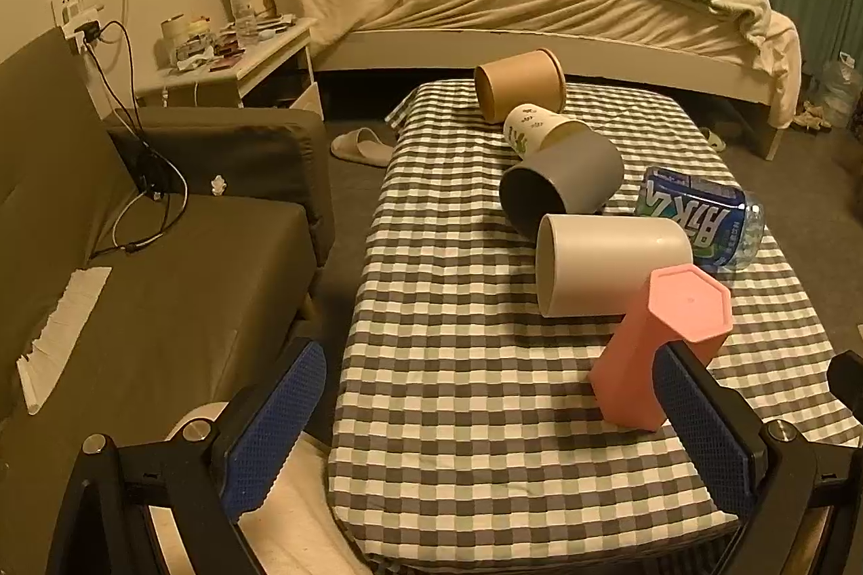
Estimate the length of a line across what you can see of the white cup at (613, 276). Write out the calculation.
Physical size: about 6.6 cm
Edges: (613, 215), (613, 314)
Size in pixels = 314 - 215 = 99 px
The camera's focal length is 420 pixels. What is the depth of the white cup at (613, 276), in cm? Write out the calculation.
Depth = focal length * physical size / size in pixels = 420 * 6.6 / 99 = 28.0 cm
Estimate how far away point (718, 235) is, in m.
0.299
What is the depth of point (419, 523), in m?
0.184
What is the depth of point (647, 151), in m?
0.471
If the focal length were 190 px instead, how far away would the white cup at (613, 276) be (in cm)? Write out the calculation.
Depth = focal length * physical size / size in pixels = 190 * 6.6 / 99 = 12.7 cm
